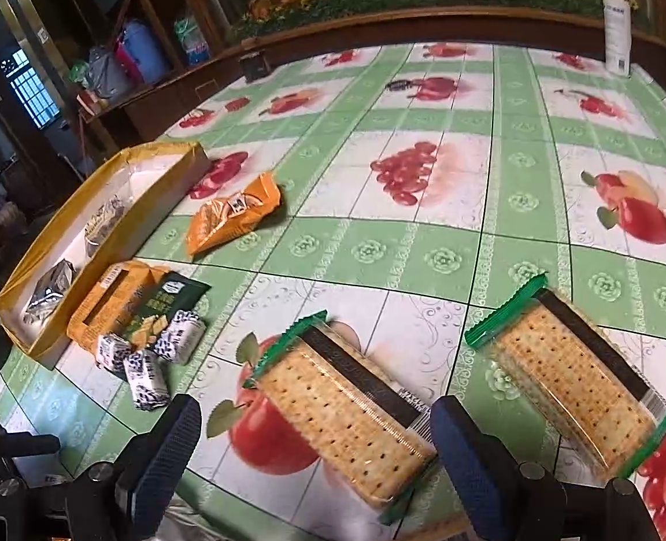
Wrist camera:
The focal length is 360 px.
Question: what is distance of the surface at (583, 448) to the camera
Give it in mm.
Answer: 108

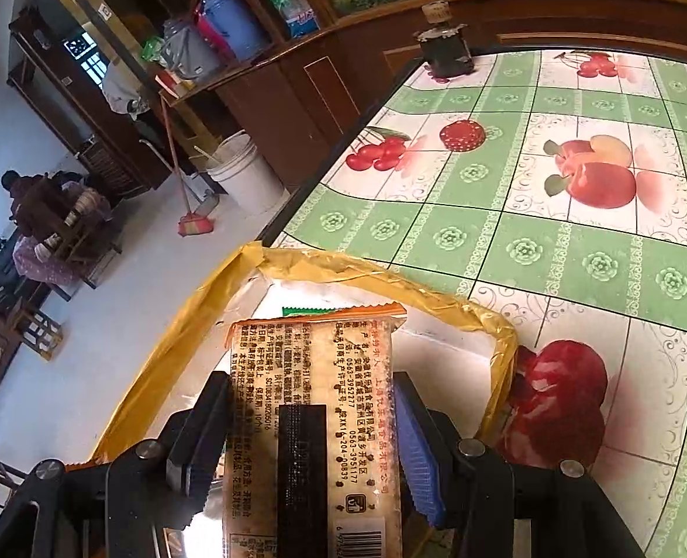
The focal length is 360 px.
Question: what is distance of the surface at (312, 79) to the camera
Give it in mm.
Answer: 1183

